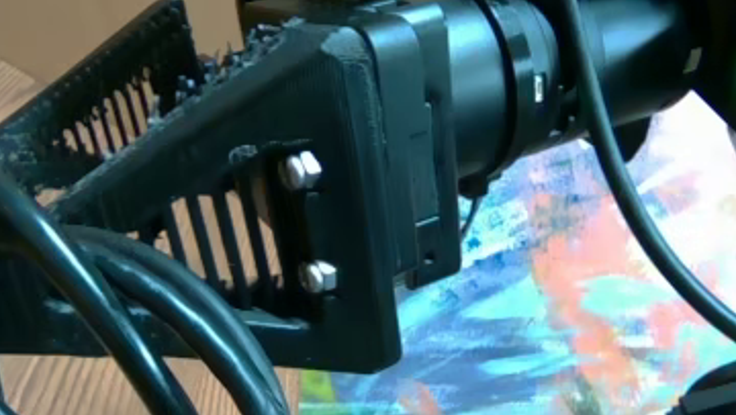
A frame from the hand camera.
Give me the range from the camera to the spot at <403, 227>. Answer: 0.132 meters.
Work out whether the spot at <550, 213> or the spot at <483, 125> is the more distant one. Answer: The spot at <550, 213>.
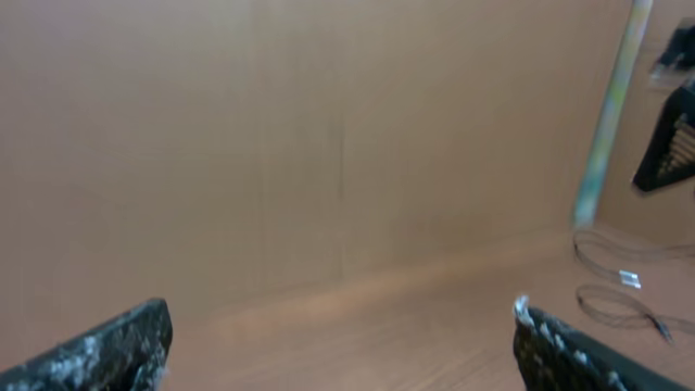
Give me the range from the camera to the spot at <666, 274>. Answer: 0.724 meters.
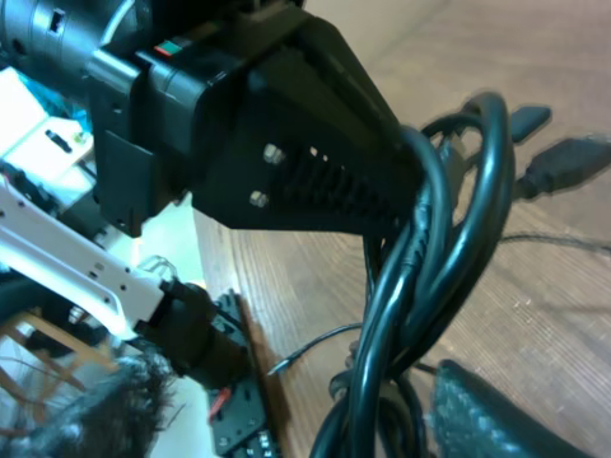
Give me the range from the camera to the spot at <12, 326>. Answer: 1.689 meters.
